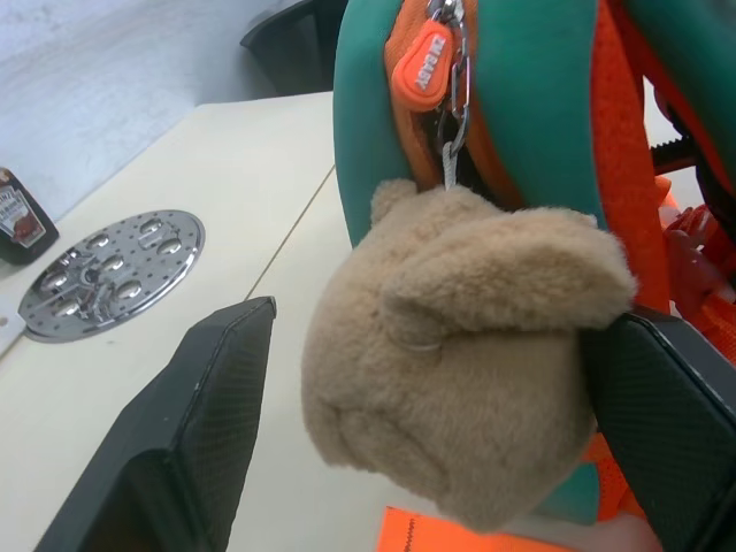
- Tell me the distance between the camera and the spot at <602, 346>. Report lengths in centimeters.
- around 7.9 cm
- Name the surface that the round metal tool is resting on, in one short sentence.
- It is resting on a smooth cream-colored tabletop.
- Which is closer: the spot at <584, 76>, the spot at <189, 386>?
- the spot at <189, 386>
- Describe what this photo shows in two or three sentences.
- A fuzzy tan plush toy hangs from the zipper of a teal and orange bag, between two dark gripper fingers. Behind it is a cream-colored tabletop with a round, perforated metal kitchen tool and part of a dark bottle on the left. A pale floor and a dark object can be seen beyond the table.
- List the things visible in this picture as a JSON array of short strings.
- ["tan plush toy", "teal and orange bag", "orange zipper pull", "metal chain", "round perforated metal kitchen tool", "dark bottle with a label", "cream-colored table", "dark gripper fingers"]
